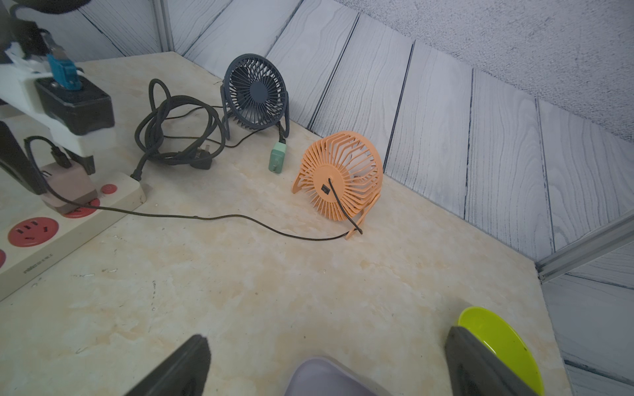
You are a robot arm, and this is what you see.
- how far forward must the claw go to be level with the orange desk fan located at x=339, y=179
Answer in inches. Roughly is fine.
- About 10in
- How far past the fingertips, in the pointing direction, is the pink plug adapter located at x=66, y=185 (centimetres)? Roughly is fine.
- About 16cm
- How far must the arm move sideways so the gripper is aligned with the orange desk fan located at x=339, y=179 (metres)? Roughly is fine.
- 0.03m right
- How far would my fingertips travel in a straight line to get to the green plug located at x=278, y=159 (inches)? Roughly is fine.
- About 14in
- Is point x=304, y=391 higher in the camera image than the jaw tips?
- No
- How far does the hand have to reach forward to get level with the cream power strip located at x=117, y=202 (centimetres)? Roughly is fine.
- About 20cm
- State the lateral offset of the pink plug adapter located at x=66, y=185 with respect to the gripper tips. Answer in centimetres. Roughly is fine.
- 27cm left
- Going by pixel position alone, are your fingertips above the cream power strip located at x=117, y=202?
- No
